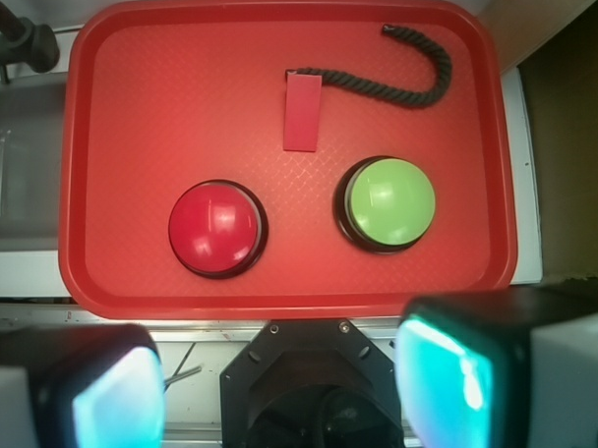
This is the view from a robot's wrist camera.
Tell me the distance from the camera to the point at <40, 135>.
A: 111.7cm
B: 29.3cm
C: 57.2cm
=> B
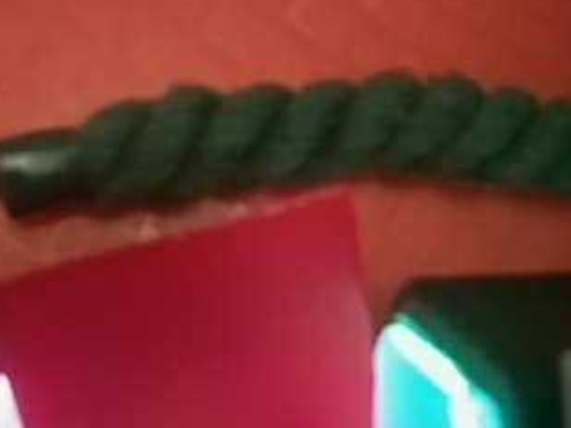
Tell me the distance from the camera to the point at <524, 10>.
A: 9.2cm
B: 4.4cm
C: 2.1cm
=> A
